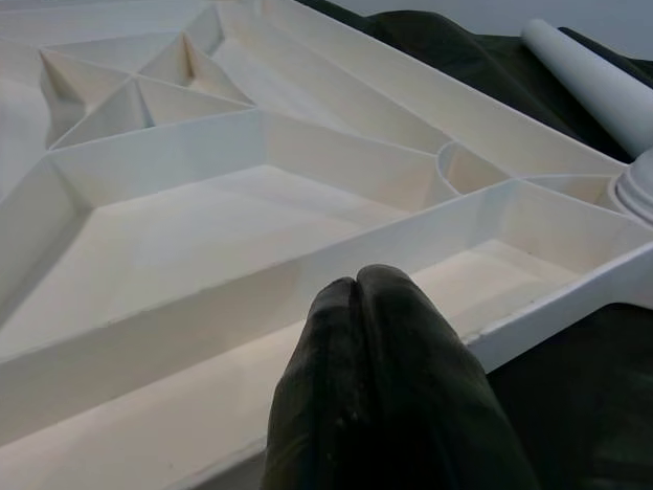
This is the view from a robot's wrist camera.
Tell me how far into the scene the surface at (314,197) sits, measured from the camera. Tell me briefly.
Close to 19.0 centimeters.
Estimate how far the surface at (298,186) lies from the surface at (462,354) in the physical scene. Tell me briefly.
Around 14.0 centimeters, point to point.
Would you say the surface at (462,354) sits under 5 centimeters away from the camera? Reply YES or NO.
NO
